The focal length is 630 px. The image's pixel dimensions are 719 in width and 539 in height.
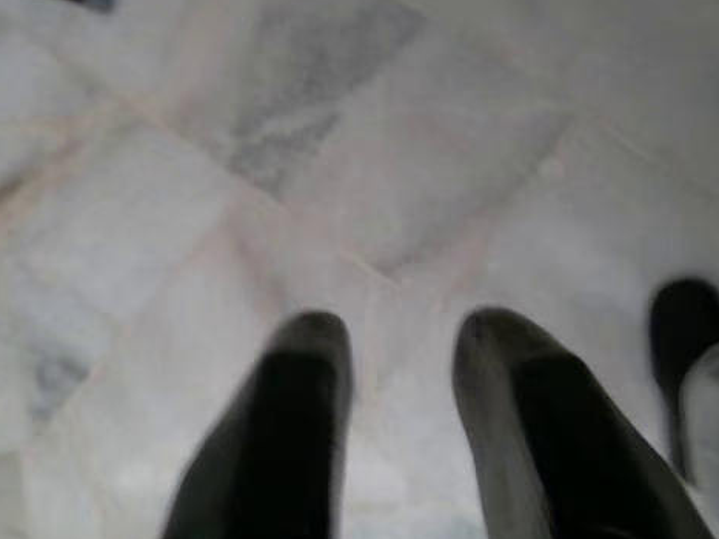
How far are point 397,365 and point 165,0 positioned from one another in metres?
0.51

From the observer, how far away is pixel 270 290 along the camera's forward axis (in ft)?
2.26

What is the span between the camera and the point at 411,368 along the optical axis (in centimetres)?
64.8

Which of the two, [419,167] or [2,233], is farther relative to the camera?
[2,233]

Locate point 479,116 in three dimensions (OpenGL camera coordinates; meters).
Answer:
(0.120, 0.153, -0.637)

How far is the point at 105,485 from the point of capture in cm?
75.0

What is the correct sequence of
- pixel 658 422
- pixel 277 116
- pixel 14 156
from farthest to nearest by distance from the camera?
pixel 14 156 > pixel 277 116 > pixel 658 422

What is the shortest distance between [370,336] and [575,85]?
0.32 meters

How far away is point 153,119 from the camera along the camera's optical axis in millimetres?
748

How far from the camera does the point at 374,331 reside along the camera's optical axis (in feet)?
2.16

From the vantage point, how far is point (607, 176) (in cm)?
60.6

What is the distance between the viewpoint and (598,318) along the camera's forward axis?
1.985 ft

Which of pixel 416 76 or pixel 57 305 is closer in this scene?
pixel 416 76

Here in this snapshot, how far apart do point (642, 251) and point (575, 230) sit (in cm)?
6.5

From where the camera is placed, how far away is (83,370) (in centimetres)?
76.3

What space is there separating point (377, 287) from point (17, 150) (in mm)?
509

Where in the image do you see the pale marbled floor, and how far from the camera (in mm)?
(324, 120), 677 mm

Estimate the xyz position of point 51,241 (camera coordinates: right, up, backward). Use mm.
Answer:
(-385, 35, -787)
